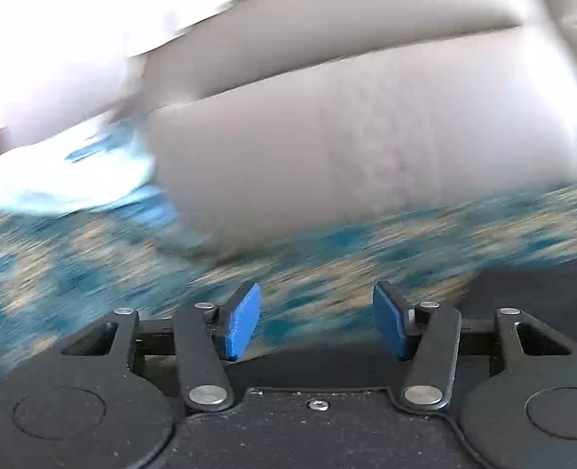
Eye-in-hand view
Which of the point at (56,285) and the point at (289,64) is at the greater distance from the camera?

the point at (289,64)

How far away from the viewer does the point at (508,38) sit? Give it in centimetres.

41.6 centimetres

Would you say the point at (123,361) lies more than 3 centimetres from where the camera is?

yes

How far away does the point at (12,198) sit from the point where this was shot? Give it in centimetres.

42.1 centimetres

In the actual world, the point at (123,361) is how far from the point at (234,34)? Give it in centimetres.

53.4 centimetres

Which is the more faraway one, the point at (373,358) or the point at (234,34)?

the point at (234,34)

